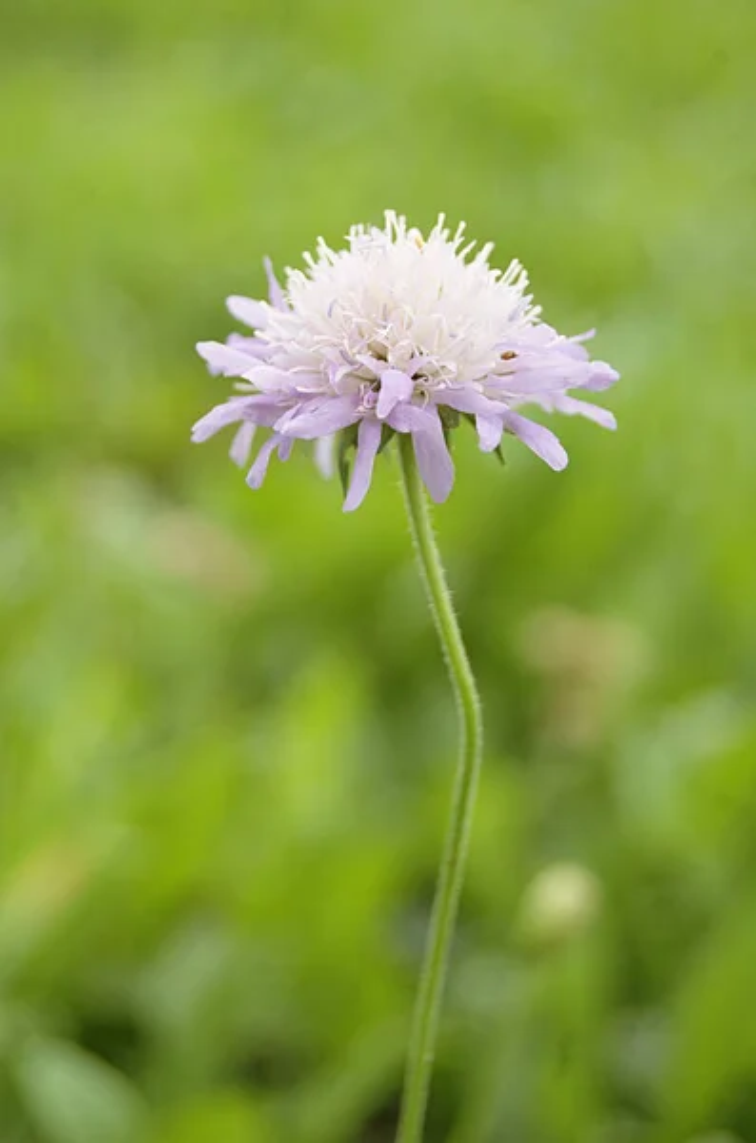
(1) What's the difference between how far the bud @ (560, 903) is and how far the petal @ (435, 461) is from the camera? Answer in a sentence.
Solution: The range offset of the bud @ (560, 903) beyond the petal @ (435, 461) is 6.8cm.
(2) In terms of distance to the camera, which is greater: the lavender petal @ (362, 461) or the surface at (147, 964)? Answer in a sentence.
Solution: Between the lavender petal @ (362, 461) and the surface at (147, 964), the greater distance from the camera belongs to the surface at (147, 964).
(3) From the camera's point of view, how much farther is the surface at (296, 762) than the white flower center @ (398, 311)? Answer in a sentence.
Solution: Depth-wise, the surface at (296, 762) exceeds the white flower center @ (398, 311) by 13.0cm.
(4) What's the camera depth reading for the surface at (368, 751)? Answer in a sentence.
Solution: The surface at (368, 751) is at a depth of 34.6cm.
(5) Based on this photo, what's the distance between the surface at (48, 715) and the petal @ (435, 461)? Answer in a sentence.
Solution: A straight line from the surface at (48, 715) to the petal @ (435, 461) would be 15.9cm long.
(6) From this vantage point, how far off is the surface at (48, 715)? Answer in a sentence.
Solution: The surface at (48, 715) lies at roughly 33.3cm from the camera.
